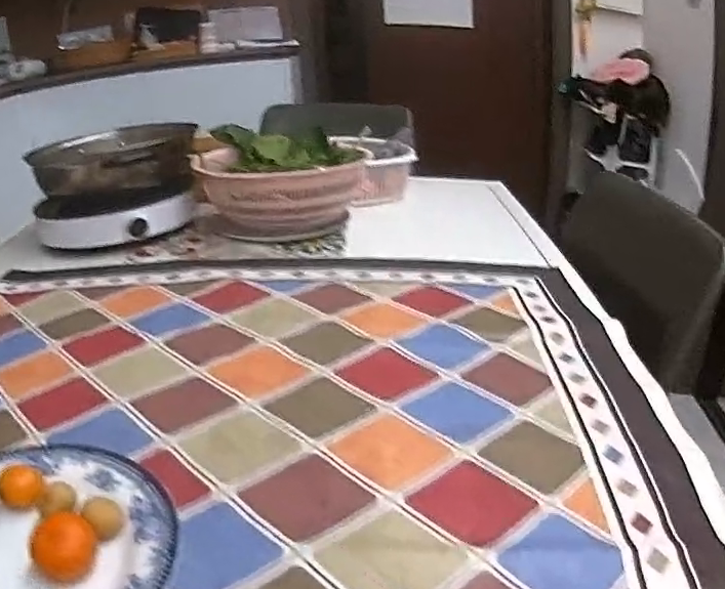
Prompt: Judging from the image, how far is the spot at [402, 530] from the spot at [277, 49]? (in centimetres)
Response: roughly 187.7 centimeters

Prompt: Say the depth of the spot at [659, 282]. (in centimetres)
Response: roughly 67.8 centimeters

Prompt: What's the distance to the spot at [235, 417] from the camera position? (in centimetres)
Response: roughly 47.0 centimeters

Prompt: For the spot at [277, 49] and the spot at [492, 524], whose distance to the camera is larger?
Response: the spot at [277, 49]

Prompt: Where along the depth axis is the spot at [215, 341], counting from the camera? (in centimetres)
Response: roughly 58.3 centimeters

